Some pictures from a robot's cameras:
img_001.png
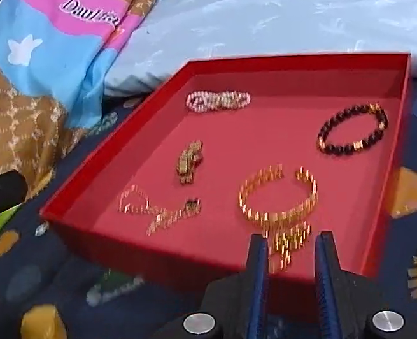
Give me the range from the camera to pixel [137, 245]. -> 23.0cm
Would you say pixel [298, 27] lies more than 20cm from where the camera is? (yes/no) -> yes
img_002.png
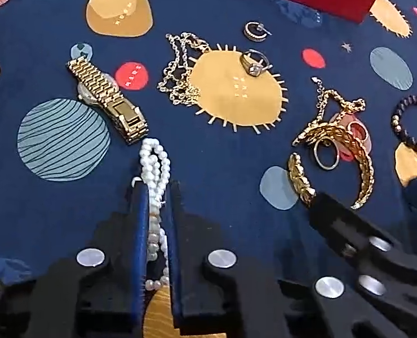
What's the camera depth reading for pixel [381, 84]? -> 25.4cm
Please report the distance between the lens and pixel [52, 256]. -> 13.7cm
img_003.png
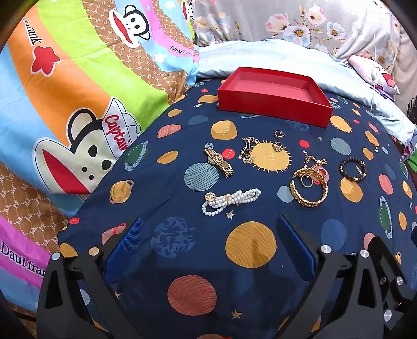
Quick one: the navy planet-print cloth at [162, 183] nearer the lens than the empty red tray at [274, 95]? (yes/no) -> yes
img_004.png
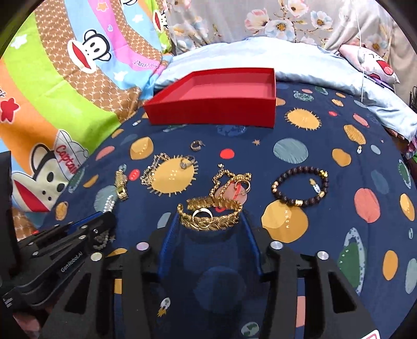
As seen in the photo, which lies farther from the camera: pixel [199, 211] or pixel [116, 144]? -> pixel [116, 144]
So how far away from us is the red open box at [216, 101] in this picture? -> 22.7cm
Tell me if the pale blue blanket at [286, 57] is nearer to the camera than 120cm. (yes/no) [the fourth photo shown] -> yes
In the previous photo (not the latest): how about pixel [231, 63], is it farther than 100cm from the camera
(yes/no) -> no
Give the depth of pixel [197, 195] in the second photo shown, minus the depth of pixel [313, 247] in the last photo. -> 5.5cm
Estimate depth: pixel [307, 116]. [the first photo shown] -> 36.0cm
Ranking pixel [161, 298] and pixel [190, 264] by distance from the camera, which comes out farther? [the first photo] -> pixel [161, 298]
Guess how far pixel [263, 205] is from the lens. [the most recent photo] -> 15.7cm
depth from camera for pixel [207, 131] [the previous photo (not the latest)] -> 28.5cm
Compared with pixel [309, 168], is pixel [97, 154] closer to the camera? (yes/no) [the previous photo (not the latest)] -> no
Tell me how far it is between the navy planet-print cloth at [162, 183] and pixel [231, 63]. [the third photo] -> 52.0cm
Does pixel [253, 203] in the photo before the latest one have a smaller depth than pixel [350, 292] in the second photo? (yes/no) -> no
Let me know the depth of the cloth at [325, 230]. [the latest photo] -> 12.1cm
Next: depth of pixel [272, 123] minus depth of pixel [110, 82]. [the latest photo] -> -16.8cm
